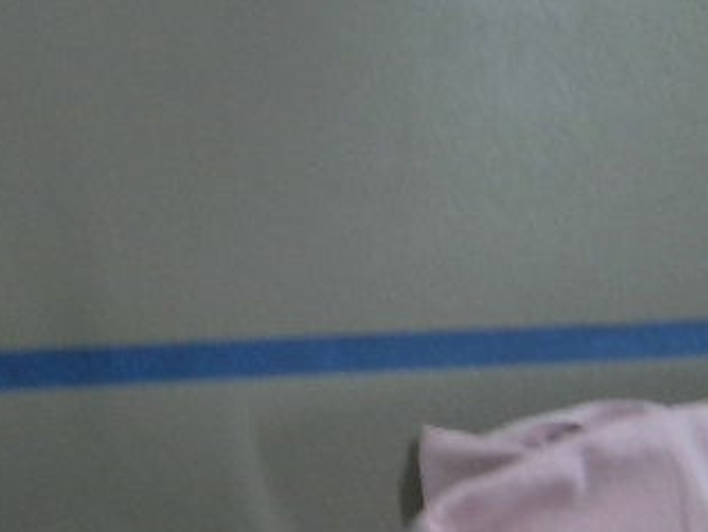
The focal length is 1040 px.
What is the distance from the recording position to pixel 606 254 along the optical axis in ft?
0.882

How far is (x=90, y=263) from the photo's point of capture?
0.246 m

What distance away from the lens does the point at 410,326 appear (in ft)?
0.836

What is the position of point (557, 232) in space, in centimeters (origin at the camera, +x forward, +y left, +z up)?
(26.8, -5.1, 0.8)

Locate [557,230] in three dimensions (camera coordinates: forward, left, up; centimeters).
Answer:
(26.8, -5.1, 0.9)

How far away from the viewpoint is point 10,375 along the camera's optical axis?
0.235 m

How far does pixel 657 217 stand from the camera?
0.900ft

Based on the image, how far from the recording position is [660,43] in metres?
0.288

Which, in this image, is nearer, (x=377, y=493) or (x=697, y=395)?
(x=377, y=493)

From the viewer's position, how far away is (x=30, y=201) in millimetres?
248

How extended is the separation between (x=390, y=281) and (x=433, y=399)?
3.1 centimetres

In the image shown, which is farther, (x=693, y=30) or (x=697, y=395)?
(x=693, y=30)

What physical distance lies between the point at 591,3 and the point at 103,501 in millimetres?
182

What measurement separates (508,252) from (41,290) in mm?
116

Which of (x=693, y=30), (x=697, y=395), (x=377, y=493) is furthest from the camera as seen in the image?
(x=693, y=30)

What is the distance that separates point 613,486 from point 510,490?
0.078ft

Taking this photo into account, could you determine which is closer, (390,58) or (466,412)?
(466,412)

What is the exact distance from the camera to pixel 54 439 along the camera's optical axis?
0.765 feet

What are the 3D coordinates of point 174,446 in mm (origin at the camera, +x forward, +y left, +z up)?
(237, 42, -42)

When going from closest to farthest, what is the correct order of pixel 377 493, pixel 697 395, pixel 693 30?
pixel 377 493 < pixel 697 395 < pixel 693 30

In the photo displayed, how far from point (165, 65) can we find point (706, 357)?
0.155 m

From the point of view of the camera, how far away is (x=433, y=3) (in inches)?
11.07
